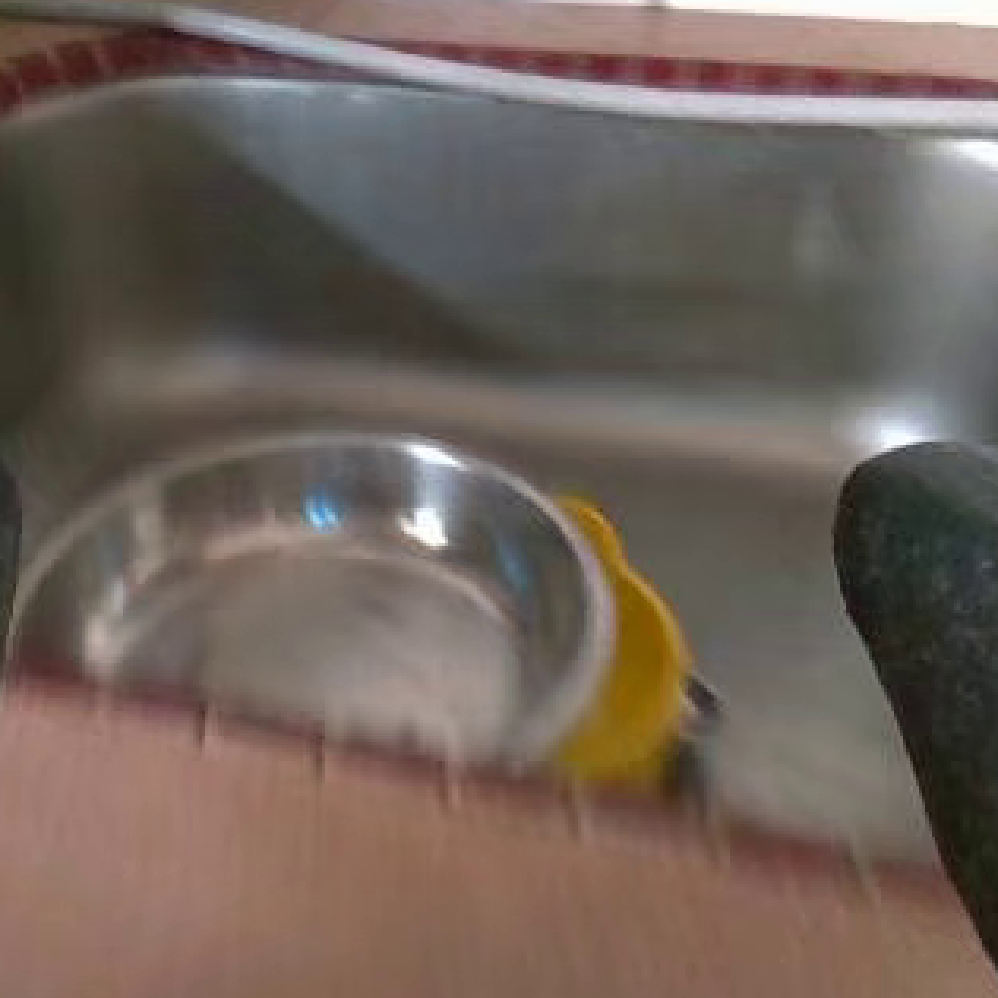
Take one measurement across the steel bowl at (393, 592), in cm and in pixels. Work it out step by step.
True span ≈ 16.7 cm
Edges: (63, 526), (611, 636)
Span in pixels = √((611 − 63)² + (636 − 526)²) = 559 px
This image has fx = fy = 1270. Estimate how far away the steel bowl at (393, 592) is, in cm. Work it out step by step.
Depth = focal length × true span ÷ span in pixels = 1270 × 16.7 ÷ 559 = 37.9 cm
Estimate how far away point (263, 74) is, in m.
0.501
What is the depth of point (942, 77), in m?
0.444
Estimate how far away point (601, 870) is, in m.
0.180
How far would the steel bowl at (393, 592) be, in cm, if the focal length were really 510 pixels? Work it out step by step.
Depth = focal length × true span ÷ span in pixels = 510 × 16.7 ÷ 559 = 15.2 cm
